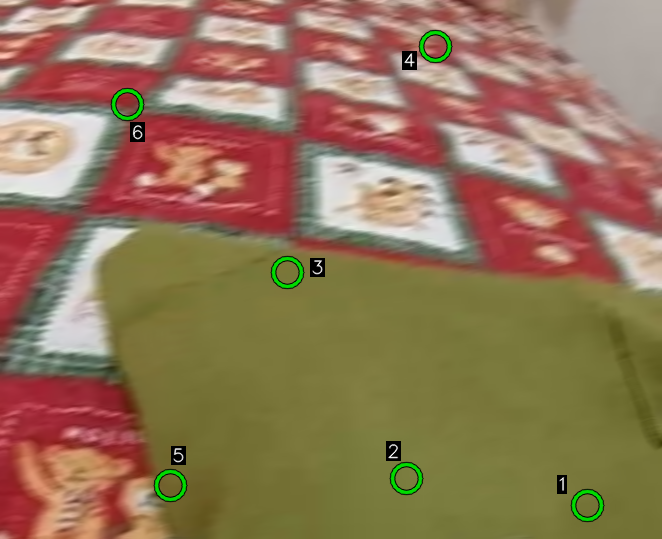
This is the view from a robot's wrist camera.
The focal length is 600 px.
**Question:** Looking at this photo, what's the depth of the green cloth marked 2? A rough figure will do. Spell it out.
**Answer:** Thirteen centimetres

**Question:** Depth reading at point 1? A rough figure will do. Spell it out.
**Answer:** Thirteen centimetres

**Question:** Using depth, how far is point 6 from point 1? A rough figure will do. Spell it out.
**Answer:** Thirty-one centimetres

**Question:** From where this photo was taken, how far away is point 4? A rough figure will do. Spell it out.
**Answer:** Sixty-six centimetres

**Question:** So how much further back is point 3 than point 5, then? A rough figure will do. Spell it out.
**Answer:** Five centimetres

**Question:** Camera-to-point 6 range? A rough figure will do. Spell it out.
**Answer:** Thirty-three centimetres

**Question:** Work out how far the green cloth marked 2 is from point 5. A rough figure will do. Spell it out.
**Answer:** Six centimetres

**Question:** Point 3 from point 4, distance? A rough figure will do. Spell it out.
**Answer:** Fifty-six centimetres

